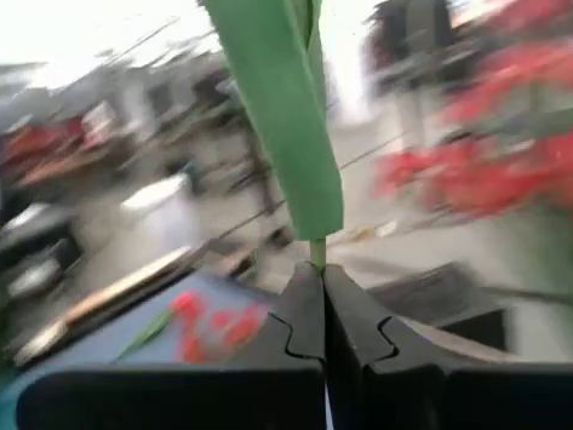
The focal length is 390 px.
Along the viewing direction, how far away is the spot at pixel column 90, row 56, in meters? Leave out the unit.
3.916

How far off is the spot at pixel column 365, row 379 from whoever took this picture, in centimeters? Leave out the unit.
6.2

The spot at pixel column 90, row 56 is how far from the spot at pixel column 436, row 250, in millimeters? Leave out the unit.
3757

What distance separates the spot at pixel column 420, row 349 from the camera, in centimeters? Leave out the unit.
6.2

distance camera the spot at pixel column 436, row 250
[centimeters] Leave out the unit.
242.6

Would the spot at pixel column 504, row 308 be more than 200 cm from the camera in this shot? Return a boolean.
False

